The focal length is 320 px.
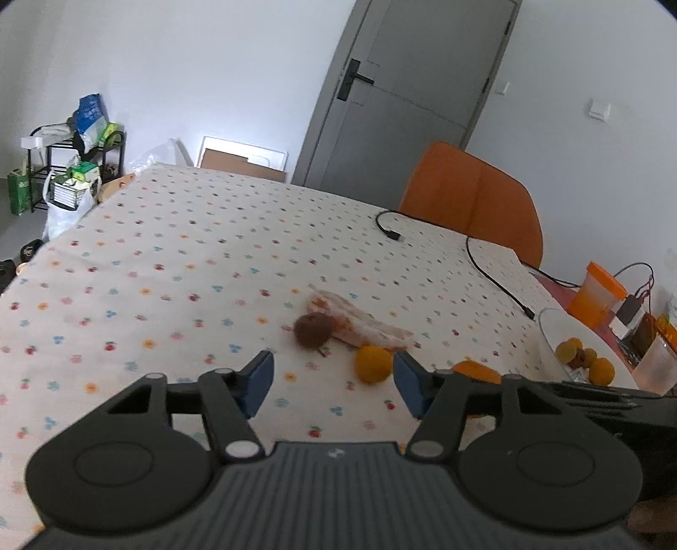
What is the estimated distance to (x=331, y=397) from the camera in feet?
0.598

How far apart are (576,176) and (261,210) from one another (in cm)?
118.4

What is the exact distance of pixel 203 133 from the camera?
55.30 inches

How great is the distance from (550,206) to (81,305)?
138.7cm

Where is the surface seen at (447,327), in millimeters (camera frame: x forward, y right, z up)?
(288, 106, -43)

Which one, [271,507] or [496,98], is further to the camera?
[496,98]

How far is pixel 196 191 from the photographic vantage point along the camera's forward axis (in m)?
0.355

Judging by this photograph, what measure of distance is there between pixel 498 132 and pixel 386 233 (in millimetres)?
1407

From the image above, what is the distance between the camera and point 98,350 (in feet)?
0.467

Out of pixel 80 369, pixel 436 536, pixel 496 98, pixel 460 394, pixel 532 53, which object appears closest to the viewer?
pixel 436 536

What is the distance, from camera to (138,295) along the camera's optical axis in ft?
0.621

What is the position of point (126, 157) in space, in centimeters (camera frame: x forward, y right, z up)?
(137.0, -117.6, 70.2)

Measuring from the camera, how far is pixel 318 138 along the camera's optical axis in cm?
151.7

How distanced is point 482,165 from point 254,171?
44.83 inches

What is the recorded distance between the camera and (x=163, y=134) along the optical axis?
1.358 metres

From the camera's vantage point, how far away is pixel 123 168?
1400 millimetres

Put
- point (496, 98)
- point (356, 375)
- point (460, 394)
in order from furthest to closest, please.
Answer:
point (496, 98) → point (356, 375) → point (460, 394)

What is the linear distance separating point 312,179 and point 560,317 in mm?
1499

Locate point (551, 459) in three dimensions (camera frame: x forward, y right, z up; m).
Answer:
(0.047, 0.045, -0.037)

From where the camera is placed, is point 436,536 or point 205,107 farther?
point 205,107

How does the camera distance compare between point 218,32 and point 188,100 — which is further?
point 188,100

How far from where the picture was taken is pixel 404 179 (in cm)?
170.3

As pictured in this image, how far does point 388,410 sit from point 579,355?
27.8cm
